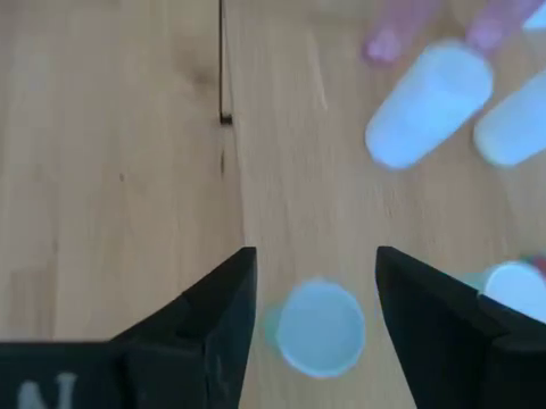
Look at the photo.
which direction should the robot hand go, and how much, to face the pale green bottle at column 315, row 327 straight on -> 0.1 cm to the left / 1.6 cm down.
